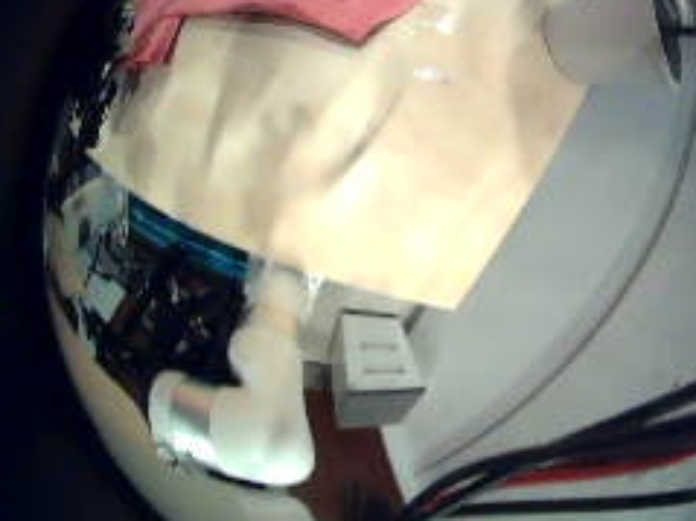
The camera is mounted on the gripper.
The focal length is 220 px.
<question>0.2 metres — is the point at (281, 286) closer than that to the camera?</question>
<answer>No.</answer>
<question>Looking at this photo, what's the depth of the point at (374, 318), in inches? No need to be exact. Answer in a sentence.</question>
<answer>The distance from the camera to the point at (374, 318) is 54 inches.</answer>
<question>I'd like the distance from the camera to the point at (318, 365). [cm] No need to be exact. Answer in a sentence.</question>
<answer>The point at (318, 365) is at a depth of 176 centimetres.</answer>
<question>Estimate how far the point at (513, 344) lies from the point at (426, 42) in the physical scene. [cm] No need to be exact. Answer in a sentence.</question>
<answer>The segment joining the point at (426, 42) and the point at (513, 344) has a length of 95 centimetres.</answer>
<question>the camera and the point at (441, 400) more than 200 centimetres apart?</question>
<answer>No.</answer>
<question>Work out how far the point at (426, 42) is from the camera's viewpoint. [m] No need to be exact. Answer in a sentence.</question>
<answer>The estimated depth of the point at (426, 42) from the camera is 0.19 metres.</answer>
